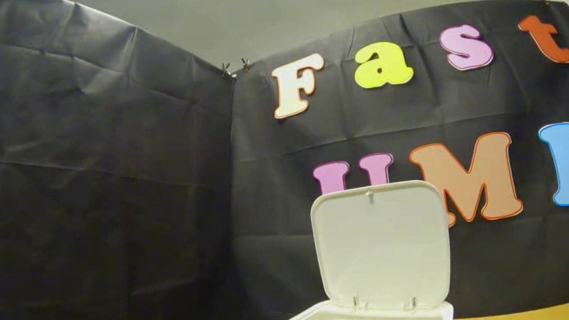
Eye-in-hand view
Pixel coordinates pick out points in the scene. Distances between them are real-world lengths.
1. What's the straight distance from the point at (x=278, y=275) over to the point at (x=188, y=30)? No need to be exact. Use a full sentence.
The point at (x=188, y=30) lies at a distance from the point at (x=278, y=275) of about 2.16 m.
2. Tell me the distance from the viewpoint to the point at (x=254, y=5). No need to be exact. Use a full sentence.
The point at (x=254, y=5) appears at a camera distance of 1.85 m.
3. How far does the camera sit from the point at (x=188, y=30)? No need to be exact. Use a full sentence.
The distance between the camera and the point at (x=188, y=30) comes out to 1.97 m.
